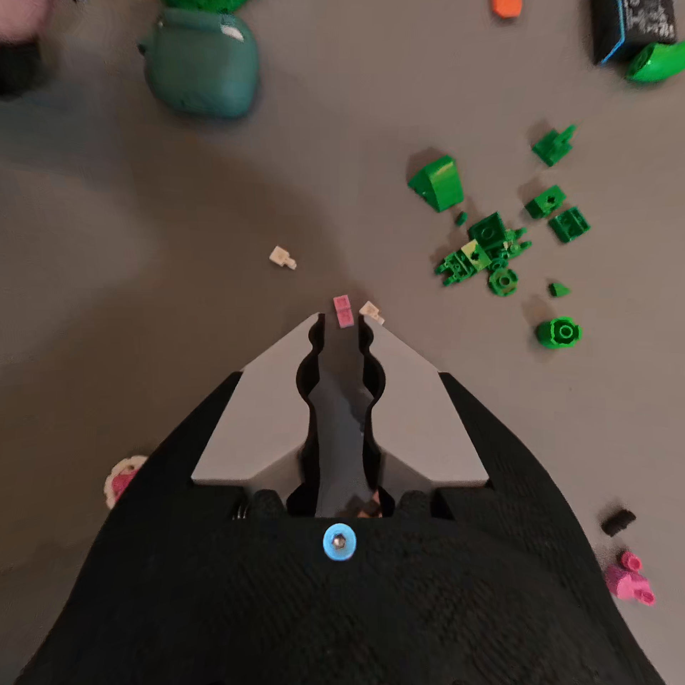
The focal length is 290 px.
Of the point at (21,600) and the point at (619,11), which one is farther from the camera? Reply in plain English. That would be the point at (619,11).
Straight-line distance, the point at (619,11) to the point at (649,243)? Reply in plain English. About 13 cm, straight-line.
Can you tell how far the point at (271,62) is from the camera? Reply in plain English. 18 cm from the camera.
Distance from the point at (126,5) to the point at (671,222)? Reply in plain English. About 35 cm apart.
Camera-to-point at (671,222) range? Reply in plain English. 17 cm from the camera.
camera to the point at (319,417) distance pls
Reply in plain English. Roughly 15 cm from the viewpoint.
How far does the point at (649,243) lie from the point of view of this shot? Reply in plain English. 16 cm or so.
